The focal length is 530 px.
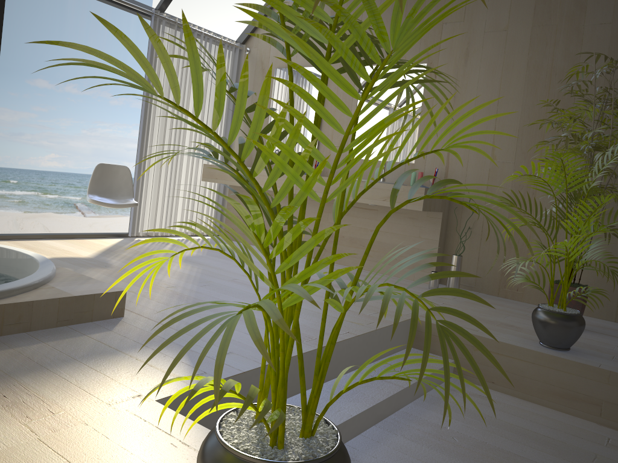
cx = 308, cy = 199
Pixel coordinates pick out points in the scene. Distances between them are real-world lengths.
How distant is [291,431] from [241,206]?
52 cm

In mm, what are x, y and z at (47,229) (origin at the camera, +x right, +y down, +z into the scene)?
(-6870, 786, 14029)

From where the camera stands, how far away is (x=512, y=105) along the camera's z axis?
163 inches

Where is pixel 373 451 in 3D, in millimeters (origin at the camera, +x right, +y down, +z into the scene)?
(242, 953, 2015)

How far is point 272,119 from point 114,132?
10541mm

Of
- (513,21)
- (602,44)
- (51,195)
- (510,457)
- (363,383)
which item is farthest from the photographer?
(51,195)

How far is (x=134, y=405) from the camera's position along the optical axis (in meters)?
1.58

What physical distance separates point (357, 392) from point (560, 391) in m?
1.08

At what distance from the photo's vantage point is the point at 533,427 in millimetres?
2408

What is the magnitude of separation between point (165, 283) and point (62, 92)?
12.5 metres

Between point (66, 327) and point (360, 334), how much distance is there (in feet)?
4.38

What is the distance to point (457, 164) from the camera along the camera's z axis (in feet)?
14.4

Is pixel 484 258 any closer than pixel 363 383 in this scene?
No

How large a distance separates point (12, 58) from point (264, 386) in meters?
14.6

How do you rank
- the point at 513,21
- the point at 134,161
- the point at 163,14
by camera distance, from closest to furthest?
the point at 513,21 → the point at 163,14 → the point at 134,161

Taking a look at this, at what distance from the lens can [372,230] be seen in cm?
468

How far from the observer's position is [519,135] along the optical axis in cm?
411

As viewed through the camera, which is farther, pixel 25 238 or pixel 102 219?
pixel 102 219

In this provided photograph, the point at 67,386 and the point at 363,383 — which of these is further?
the point at 67,386

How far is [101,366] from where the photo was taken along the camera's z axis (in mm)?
1852

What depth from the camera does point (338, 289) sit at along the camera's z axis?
146 inches

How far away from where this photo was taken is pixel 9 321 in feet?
6.72

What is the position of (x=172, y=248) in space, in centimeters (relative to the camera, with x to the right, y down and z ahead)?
(-119, 43, 466)
